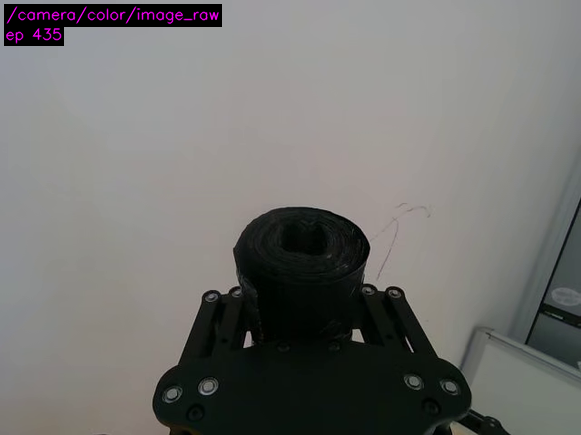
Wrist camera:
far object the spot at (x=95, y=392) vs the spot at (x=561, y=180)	The spot at (x=561, y=180)
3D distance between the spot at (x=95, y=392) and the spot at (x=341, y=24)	47 cm
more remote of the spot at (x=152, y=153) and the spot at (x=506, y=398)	The spot at (x=506, y=398)
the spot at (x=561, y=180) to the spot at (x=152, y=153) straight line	99 cm
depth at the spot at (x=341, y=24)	40 cm
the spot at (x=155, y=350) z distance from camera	39 cm
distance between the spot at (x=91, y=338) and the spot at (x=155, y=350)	7 cm
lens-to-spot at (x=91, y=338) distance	35 cm
